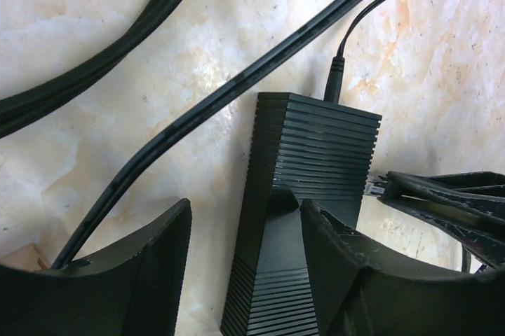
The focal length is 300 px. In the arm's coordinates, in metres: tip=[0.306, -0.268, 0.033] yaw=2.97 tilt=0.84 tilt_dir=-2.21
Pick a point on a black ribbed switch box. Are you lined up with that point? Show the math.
Black ribbed switch box: at (313, 134)
Where the gripper would land if lowered straight down: (231, 199)
Gap right in the picture ≈ 0.031 m
Gap up in the picture ≈ 0.036 m
Picture right, in the arm's axes = (cos(yaw), sin(yaw)) = (cos(2.97), sin(2.97)) = (-0.985, 0.171)
Picture up, in the arm's axes = (-sin(yaw), cos(yaw)) = (-0.171, -0.985)
Move = gap right · picture right + gap up · picture up = 0.031 · (-0.985, 0.171) + 0.036 · (-0.171, -0.985) = (-0.037, -0.030) m
New position = tip + move = (0.306, -0.268) + (-0.037, -0.030) = (0.269, -0.298) m
Distance to move = √((-0.037)² + (-0.030)²) = 0.048 m
Lined up (within 0.02 m)? 0.048 ≥ 0.02, so no
